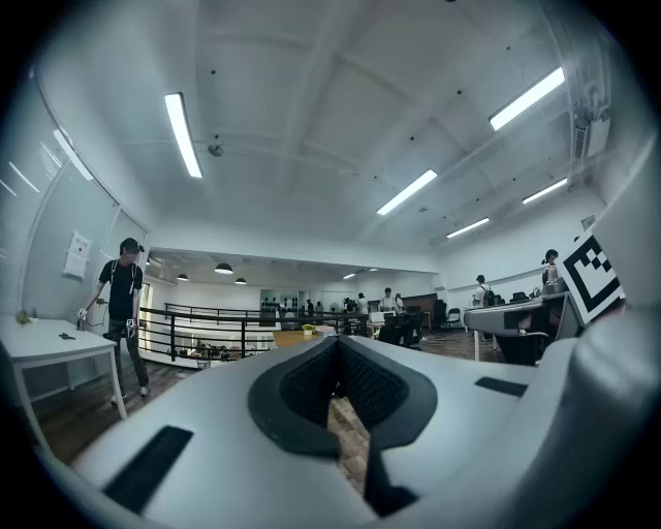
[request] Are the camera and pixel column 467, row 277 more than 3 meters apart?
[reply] yes
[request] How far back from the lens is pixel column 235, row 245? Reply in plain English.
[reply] The range from the camera to pixel column 235, row 245 is 2.62 meters.
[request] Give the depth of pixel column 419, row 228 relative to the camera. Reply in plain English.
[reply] Pixel column 419, row 228 is at a depth of 4.30 meters.
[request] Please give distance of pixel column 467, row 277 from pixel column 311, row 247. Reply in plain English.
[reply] Pixel column 467, row 277 and pixel column 311, row 247 sit about 4.69 meters from each other.
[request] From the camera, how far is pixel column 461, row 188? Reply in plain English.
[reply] The photo places pixel column 461, row 188 at a depth of 2.61 meters.
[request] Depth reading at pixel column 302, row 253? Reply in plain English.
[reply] In camera coordinates, pixel column 302, row 253 has a depth of 3.07 meters.
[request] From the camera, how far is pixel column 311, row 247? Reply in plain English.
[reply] The distance between the lens and pixel column 311, row 247 is 3.18 meters.
